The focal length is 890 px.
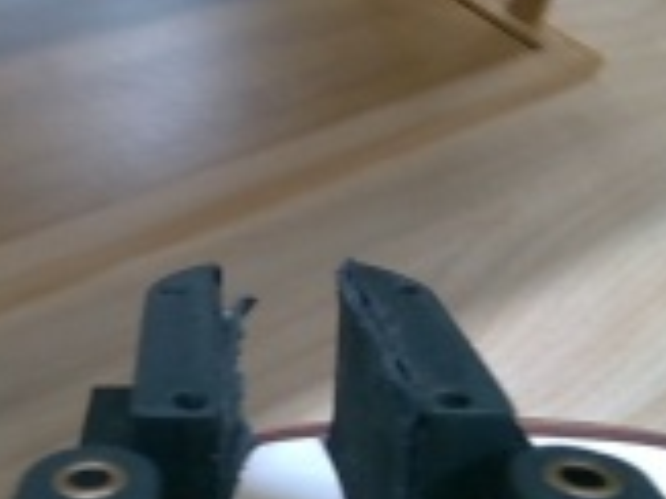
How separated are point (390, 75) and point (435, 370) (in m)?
0.338

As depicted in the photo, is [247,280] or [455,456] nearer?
[455,456]

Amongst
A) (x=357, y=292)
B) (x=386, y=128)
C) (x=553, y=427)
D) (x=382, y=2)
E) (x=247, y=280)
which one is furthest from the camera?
(x=382, y=2)

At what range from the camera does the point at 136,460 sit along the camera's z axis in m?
0.070

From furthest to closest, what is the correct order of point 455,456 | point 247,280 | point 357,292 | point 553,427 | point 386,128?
point 386,128
point 247,280
point 553,427
point 357,292
point 455,456

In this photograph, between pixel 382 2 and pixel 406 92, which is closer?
pixel 406 92

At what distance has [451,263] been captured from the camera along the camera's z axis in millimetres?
333

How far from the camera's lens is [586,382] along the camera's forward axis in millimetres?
304

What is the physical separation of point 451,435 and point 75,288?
0.231m

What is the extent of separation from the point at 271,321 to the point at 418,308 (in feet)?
0.660

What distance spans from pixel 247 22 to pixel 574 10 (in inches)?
7.12

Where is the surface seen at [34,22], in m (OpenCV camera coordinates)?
(-0.136, -0.104, 0.393)

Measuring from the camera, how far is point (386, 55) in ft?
1.386

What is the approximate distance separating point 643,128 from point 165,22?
220 mm

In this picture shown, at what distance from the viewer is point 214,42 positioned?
40.6 centimetres

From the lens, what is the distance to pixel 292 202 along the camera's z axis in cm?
34.2

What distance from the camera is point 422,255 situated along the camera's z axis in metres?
0.334

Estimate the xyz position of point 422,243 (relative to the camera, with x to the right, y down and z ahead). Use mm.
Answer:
(32, -2, 339)

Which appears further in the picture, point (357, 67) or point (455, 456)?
point (357, 67)

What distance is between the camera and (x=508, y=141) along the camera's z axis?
0.397 meters

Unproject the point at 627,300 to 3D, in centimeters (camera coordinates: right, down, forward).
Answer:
(10.3, 1.9, 33.6)

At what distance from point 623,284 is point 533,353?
0.185 ft

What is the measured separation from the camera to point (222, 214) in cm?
32.6
